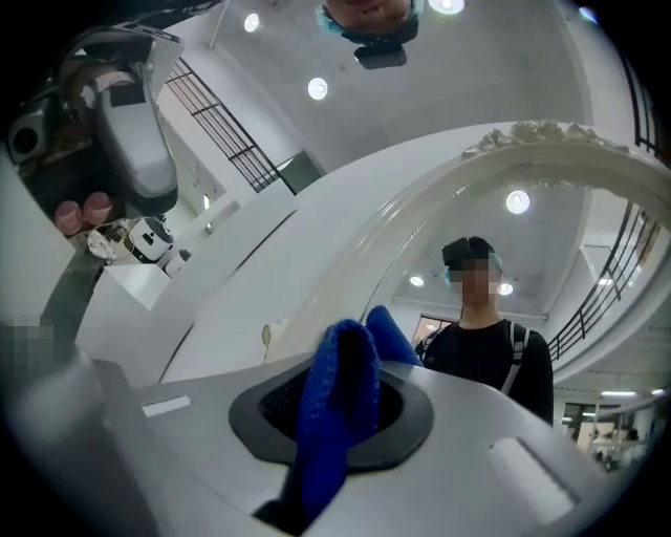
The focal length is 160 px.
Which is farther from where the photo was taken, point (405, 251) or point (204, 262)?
point (204, 262)

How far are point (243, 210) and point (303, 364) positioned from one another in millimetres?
1076

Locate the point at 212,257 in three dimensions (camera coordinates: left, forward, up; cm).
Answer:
(72.4, 79.8, 8.7)

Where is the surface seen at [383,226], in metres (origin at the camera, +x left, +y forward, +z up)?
(-0.051, 0.162, 0.049)

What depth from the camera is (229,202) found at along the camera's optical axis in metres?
3.089

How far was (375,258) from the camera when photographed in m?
0.153

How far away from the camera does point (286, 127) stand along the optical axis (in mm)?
3442

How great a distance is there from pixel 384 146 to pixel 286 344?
454.6cm

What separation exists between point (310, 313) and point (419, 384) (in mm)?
96

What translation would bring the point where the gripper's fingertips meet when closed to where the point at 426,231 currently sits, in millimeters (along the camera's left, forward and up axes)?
(-124, 78, 106)

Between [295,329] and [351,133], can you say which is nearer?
[295,329]

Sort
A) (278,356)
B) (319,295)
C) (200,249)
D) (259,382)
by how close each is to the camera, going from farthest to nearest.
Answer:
(200,249), (319,295), (278,356), (259,382)

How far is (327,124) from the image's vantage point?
3168 millimetres

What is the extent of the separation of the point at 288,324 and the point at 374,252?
0.106m

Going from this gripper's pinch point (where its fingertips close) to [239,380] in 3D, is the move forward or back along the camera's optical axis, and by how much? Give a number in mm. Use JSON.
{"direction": "back", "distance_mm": 45}

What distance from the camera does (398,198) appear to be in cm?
18.7

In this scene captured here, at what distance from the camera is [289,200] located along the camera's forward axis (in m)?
1.065

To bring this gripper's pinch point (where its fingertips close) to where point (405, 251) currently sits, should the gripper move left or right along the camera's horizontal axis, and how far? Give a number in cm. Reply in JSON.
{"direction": "right", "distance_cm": 8.8}

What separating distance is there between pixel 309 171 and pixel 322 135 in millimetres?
1038

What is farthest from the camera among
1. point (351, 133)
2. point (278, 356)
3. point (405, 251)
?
point (351, 133)

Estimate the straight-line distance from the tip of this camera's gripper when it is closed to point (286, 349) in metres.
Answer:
0.036

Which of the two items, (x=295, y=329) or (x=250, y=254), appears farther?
(x=250, y=254)

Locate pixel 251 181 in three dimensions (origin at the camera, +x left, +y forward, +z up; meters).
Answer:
(2.040, 3.290, 2.193)

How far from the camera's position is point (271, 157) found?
3.412 metres

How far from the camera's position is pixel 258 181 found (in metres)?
3.377

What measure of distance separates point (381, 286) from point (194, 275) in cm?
104.4

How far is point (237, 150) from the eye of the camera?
2.948 meters
